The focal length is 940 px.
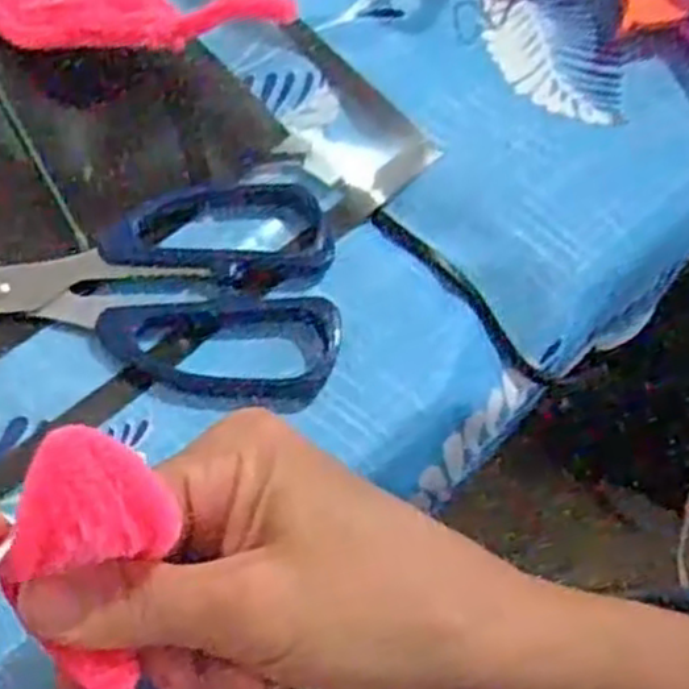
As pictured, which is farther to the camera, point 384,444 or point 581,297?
point 581,297

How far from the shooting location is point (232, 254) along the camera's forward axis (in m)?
0.315

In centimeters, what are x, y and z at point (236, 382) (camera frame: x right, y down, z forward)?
(-3.4, 1.2, 29.4)

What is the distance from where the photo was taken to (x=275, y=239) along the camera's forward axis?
320 millimetres

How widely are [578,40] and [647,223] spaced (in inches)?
3.06

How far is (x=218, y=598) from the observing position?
192mm

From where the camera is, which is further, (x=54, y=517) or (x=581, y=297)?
(x=581, y=297)

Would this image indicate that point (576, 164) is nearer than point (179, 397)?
No

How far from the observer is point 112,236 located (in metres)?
0.308

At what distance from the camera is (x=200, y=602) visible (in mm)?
191

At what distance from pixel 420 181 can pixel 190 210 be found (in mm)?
81

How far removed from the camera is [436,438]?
0.321 metres

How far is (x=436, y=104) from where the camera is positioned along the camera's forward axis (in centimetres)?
36.1

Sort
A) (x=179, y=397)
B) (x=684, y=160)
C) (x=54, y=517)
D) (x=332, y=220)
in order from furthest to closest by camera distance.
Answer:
(x=684, y=160) → (x=332, y=220) → (x=179, y=397) → (x=54, y=517)

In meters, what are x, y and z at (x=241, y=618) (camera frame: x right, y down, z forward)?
(-0.021, 0.057, 0.190)

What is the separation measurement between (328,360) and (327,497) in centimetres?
10.0

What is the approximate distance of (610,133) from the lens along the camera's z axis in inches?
14.60

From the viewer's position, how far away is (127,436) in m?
0.282

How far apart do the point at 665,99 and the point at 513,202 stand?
76mm

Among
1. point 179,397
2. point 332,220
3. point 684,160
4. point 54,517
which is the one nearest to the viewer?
point 54,517

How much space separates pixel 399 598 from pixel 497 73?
23.6 cm

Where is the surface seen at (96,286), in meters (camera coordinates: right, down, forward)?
(-0.080, -0.019, 0.301)

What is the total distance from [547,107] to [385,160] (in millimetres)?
67
